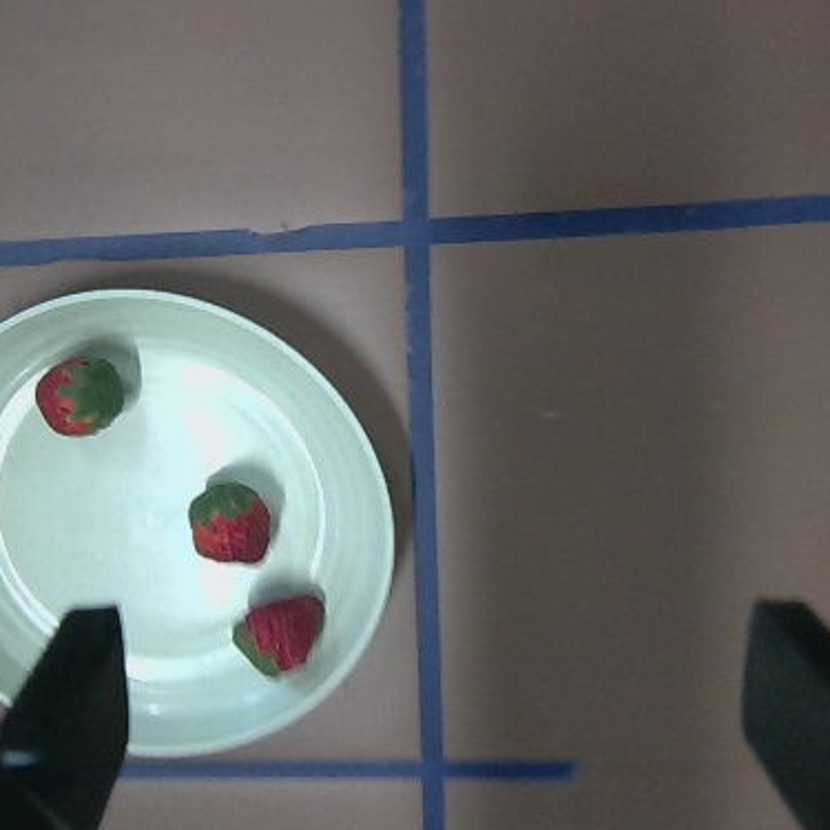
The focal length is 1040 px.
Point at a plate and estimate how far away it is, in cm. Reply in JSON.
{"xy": [27, 521], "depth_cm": 42.7}
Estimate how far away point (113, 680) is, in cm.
13.7
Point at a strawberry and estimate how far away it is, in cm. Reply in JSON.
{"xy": [279, 631], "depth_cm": 40.3}
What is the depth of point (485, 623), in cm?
42.6
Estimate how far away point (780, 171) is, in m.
0.368
